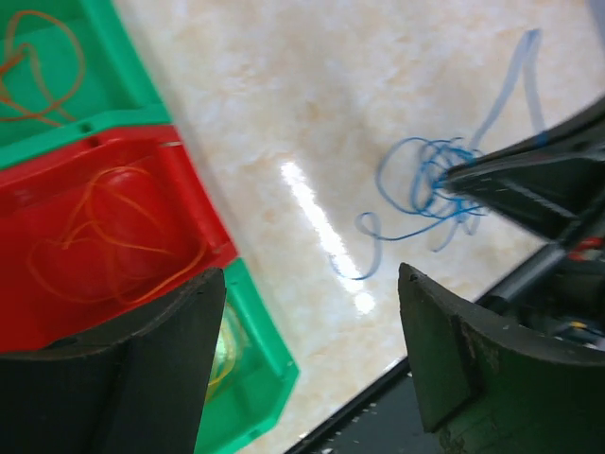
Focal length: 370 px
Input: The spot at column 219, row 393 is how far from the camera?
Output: 331 mm.
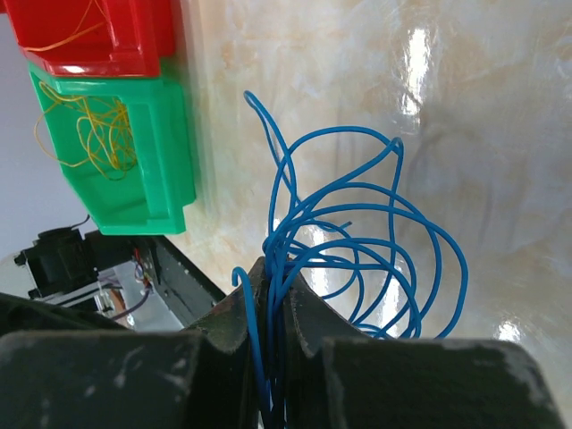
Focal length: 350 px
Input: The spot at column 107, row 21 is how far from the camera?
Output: 211 mm.
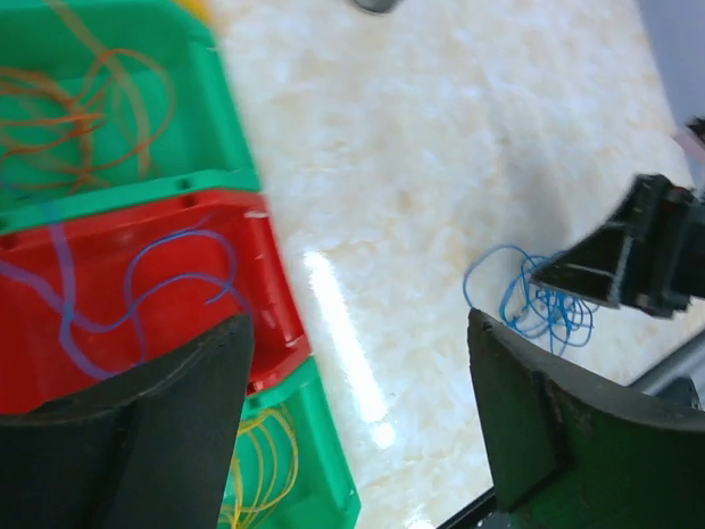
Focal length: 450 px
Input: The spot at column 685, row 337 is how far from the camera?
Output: 540 mm.
